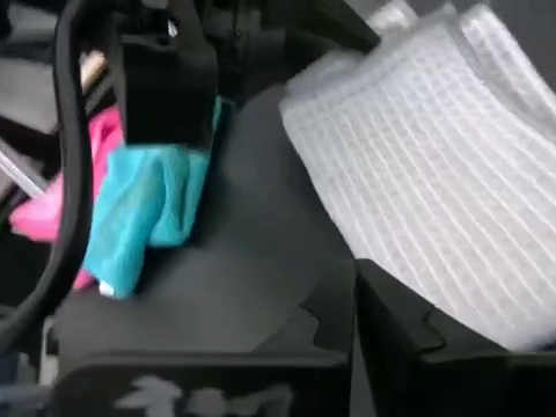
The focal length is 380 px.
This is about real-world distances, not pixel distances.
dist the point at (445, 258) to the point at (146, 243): 25.6 centimetres
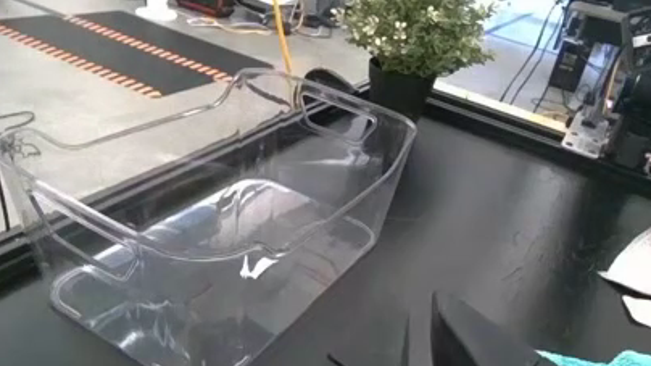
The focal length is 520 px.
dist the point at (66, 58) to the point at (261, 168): 313.5 centimetres
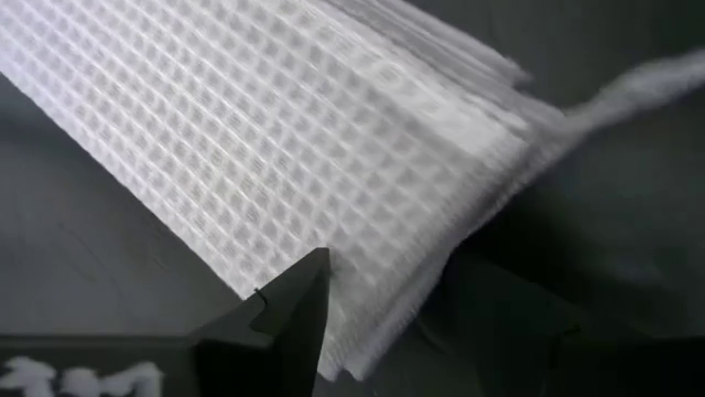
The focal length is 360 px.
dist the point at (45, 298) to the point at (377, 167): 15.5 centimetres
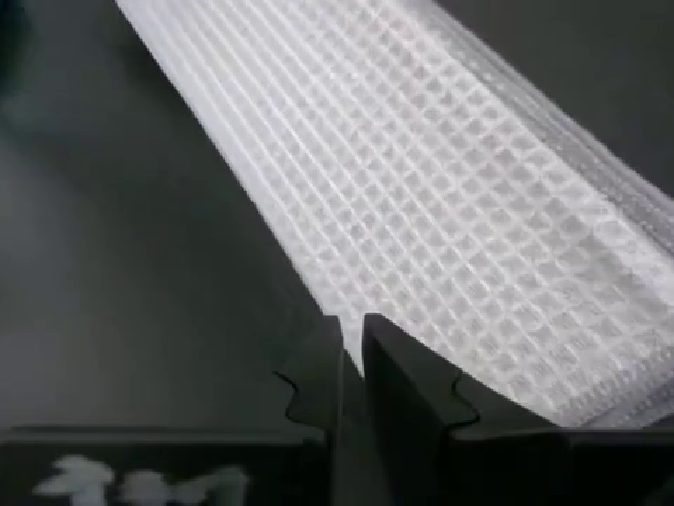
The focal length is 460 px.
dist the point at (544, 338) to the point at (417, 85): 10.4 centimetres
